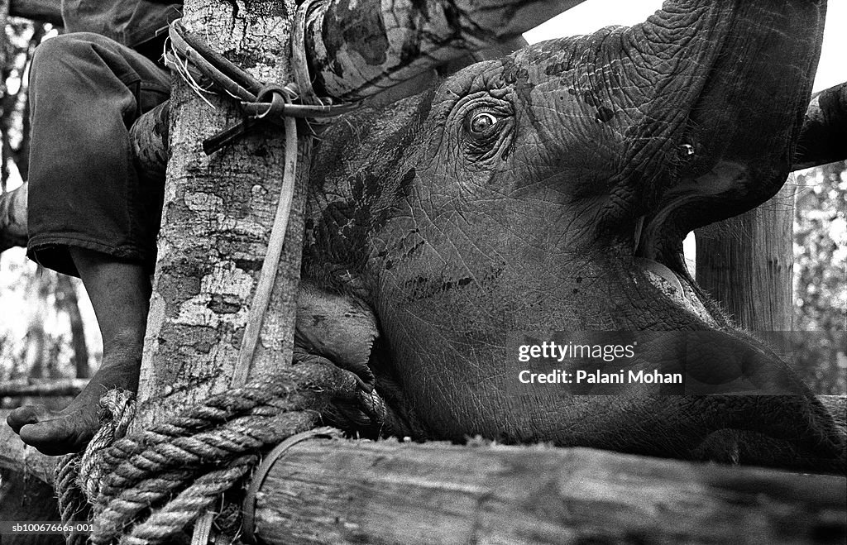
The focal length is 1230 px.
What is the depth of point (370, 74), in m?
1.597
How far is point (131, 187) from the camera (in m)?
1.965
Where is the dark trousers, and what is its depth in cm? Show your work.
Position in the image: (92, 152)
Opposite edges: (76, 274), (90, 34)
Size in pixels = sqrt((90 - 76)**2 + (274 - 34)**2) = 240 px
Real size ~ 38.0 cm
Depth = focal length * real size / size in pixels = 1230 * 38.0 / 240 = 194.8 cm
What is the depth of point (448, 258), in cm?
174.0
